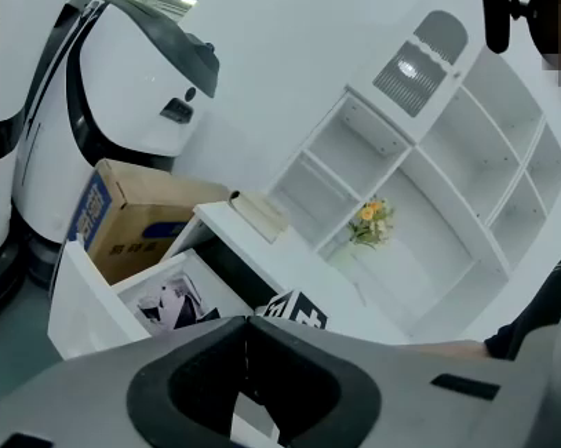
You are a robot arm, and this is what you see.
- distance the drawer at pixel (86,308) and point (279,190)
- approx. 34.1 in
- what depth is the drawer at pixel (86,308) at
- approx. 5.5 in
- How far into the scene is point (196,142), counting from the camera?
- approx. 39.1 in
- How far from the camera would you say point (210,148) is?
- approx. 39.0 in
